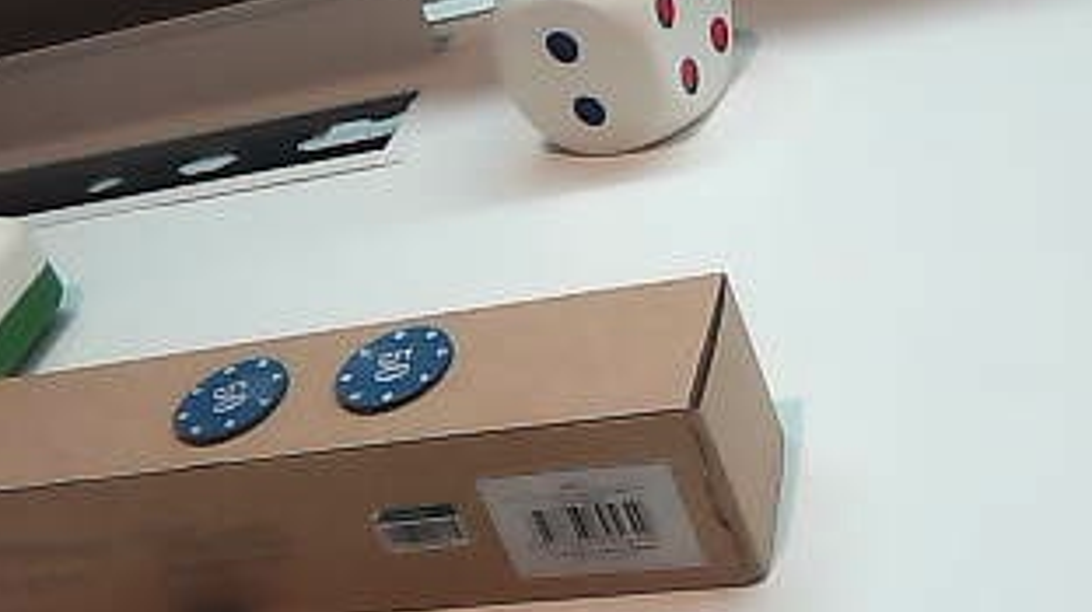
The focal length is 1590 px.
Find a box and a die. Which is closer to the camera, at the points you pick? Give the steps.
Box: at (593, 452), depth ≈ 44.7 cm
Die: at (614, 19), depth ≈ 66.1 cm
Comparison: 44.7 < 66.1
Closer to the camera: box
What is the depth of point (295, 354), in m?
0.522
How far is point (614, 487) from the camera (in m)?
0.452
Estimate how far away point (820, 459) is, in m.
0.498
